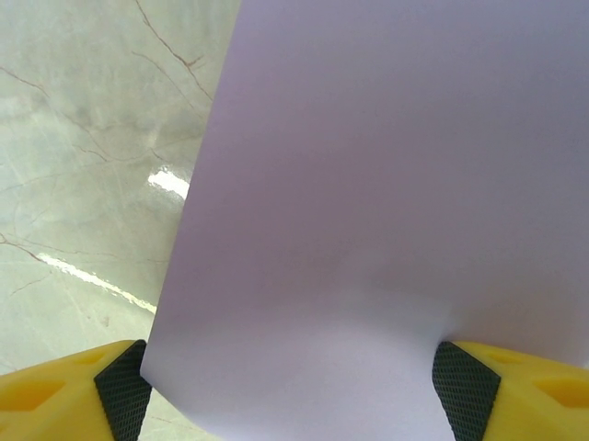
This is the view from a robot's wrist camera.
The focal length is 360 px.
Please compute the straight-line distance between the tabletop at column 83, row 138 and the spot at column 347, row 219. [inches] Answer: Approx. 3 inches
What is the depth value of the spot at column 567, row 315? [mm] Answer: Approx. 79 millimeters
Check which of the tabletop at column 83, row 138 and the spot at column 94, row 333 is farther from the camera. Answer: The spot at column 94, row 333
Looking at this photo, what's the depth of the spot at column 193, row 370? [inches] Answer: Approx. 4 inches
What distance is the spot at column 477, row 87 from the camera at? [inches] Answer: Approx. 3 inches
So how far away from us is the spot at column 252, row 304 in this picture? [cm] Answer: Approx. 9 centimeters
